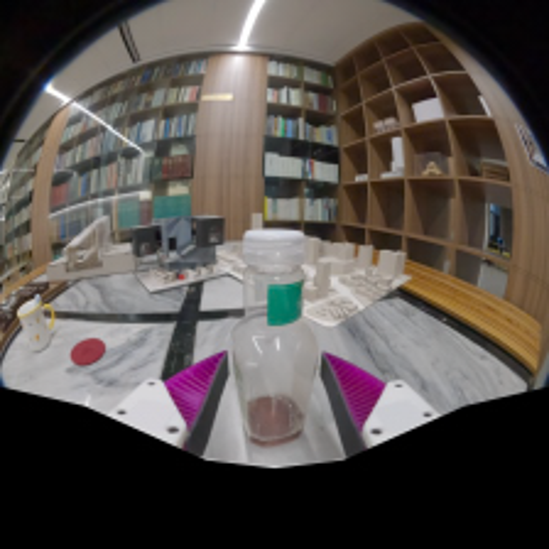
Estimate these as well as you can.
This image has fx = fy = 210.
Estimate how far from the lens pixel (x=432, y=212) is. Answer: 1.65 meters
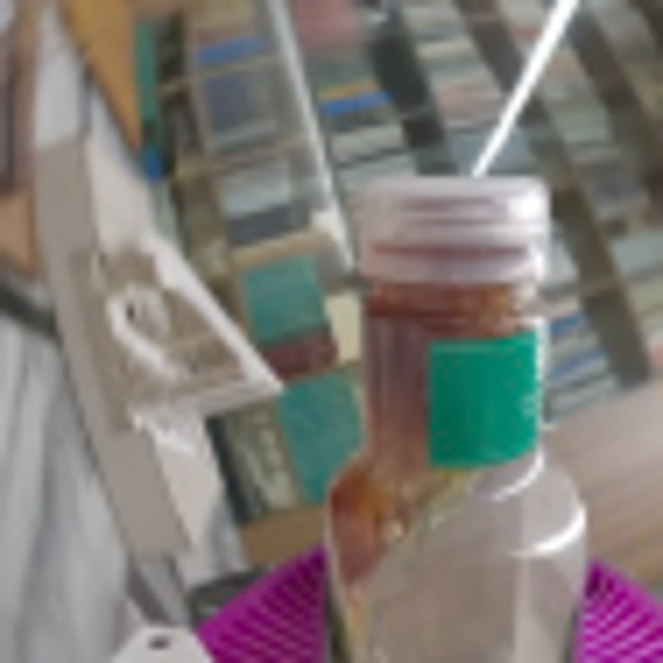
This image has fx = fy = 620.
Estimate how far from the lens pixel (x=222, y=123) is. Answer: 2.44 meters
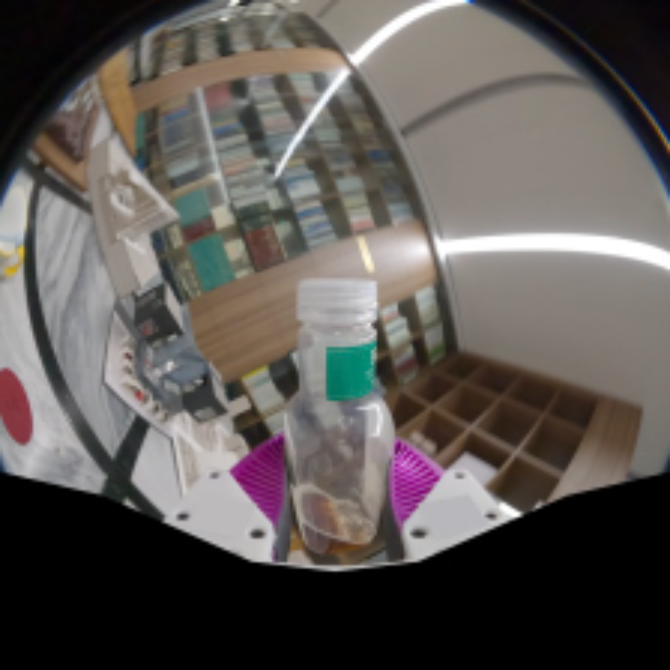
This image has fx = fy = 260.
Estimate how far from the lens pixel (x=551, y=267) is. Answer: 1.69 meters
